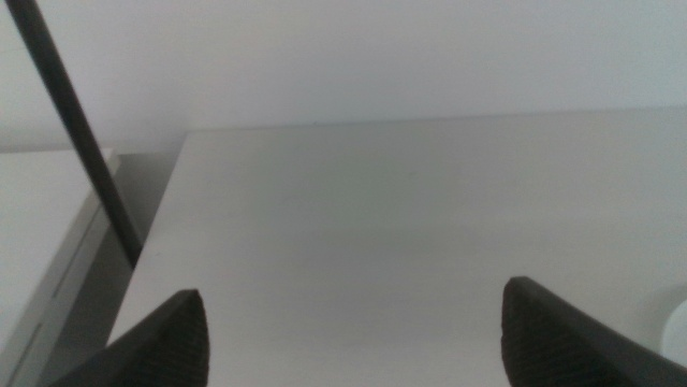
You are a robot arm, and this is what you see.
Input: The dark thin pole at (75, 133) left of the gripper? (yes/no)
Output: yes
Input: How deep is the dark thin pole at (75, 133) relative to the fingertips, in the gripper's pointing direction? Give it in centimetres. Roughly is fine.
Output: About 28 centimetres along the axis.
